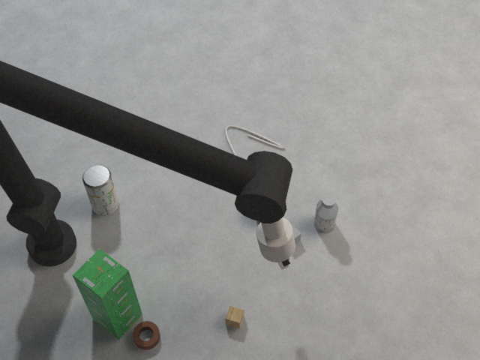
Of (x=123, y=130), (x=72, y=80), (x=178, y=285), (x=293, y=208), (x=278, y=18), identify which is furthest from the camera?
(x=278, y=18)

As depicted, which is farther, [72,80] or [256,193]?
[72,80]

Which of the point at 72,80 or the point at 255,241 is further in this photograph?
the point at 72,80

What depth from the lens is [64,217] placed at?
1615 millimetres

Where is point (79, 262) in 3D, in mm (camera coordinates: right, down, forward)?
(-366, 189, 1544)

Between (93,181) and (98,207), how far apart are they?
3.31 inches

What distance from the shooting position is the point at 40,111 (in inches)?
42.74

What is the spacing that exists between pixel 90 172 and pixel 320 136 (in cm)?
59.4

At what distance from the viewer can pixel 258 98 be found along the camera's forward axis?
5.984 feet

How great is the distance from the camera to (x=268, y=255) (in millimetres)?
1295

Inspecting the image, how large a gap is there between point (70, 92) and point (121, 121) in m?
0.095

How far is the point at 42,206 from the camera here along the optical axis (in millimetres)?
1396

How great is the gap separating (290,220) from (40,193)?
57.5cm

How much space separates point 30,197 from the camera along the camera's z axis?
136.0 centimetres

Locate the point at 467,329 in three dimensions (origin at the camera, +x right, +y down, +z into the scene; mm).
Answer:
(486, 319, 1443)

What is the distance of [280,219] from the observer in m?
1.203

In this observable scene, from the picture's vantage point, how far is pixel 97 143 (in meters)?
1.741
